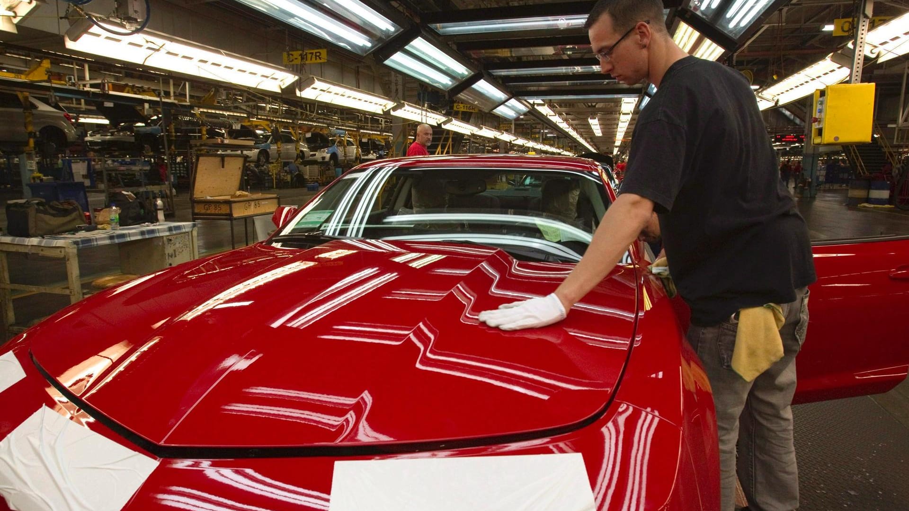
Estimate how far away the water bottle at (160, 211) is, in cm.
503.1
